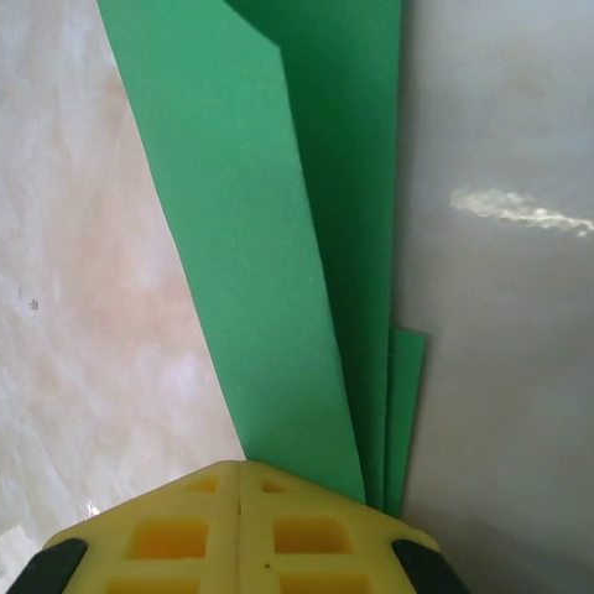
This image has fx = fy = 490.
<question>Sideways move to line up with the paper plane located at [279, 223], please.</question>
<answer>right 0.5cm</answer>
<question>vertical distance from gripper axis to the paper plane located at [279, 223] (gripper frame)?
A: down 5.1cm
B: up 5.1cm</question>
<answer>B: up 5.1cm</answer>
